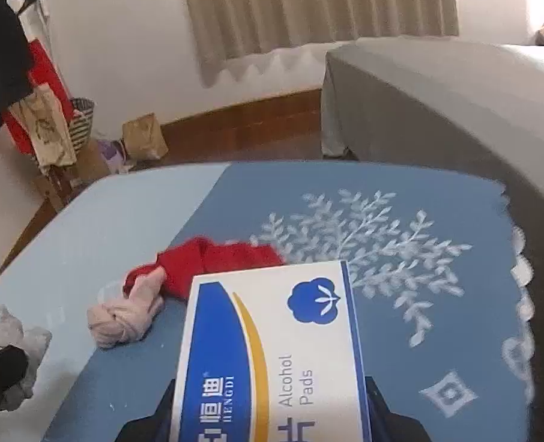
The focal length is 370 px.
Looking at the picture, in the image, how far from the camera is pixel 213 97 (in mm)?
2088

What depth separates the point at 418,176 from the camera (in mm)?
381

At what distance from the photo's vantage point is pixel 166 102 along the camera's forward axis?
205.7cm

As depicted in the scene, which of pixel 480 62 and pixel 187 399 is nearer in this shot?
pixel 187 399

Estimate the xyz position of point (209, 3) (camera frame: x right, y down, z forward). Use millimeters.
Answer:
(-323, -1175, 1706)

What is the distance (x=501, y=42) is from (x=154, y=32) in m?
2.199

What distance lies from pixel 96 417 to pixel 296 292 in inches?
7.61

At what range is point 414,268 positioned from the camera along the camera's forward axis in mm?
271

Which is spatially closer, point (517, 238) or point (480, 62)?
point (517, 238)

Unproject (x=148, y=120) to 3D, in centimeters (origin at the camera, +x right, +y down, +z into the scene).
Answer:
(-69.9, -60.1, 200.2)

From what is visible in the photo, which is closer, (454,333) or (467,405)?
(467,405)

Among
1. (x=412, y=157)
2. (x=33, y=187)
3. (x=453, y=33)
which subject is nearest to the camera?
(x=412, y=157)

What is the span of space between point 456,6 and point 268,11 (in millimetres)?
1115

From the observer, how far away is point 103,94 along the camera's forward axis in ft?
6.367

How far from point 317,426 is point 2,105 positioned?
1377 millimetres

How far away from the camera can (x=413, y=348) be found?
0.212 metres

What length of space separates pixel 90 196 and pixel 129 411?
40.7cm

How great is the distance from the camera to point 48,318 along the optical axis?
309 millimetres

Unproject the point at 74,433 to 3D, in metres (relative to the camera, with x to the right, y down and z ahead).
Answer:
(-0.141, 0.141, 0.199)

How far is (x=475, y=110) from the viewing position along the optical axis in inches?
27.19

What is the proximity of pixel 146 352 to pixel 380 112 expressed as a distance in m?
1.060

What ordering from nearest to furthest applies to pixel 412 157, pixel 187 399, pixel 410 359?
pixel 187 399 → pixel 410 359 → pixel 412 157

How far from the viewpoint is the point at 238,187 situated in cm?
42.6
